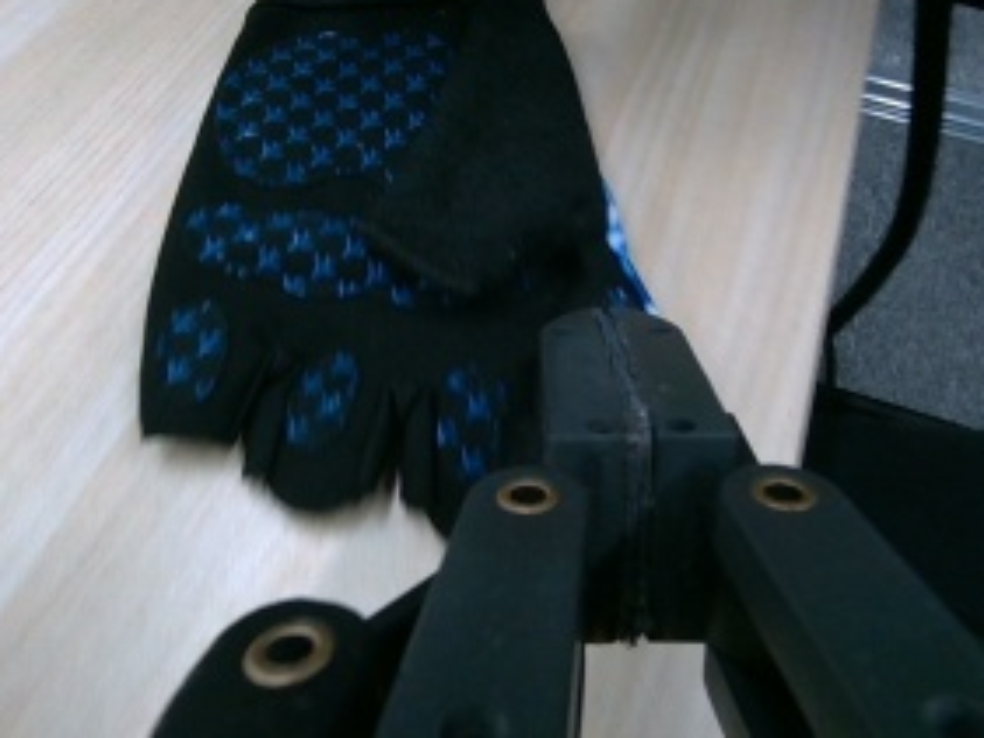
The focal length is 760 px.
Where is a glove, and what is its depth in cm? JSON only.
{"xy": [383, 236], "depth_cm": 13.8}
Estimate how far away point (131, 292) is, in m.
0.145
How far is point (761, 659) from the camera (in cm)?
6.8
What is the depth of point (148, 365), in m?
0.130
